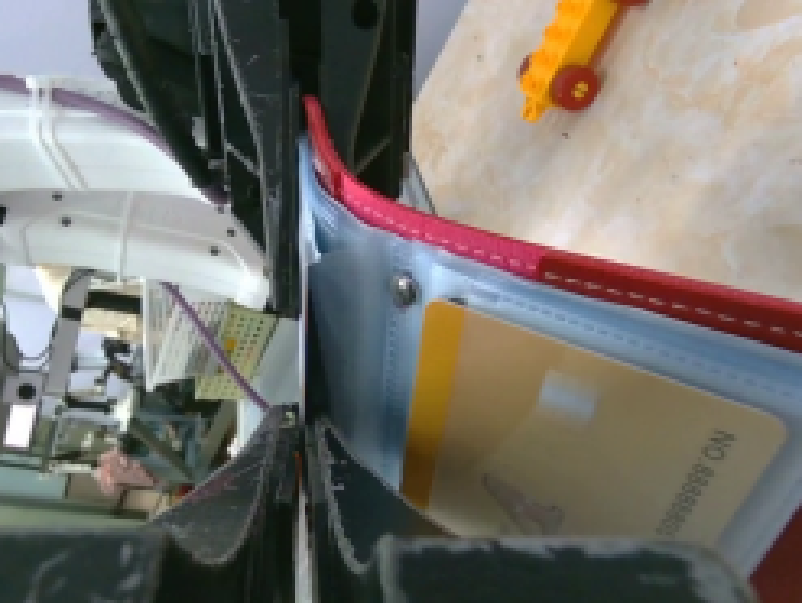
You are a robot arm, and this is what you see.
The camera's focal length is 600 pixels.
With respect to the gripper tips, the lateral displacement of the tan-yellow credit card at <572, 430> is 5.4 cm right.
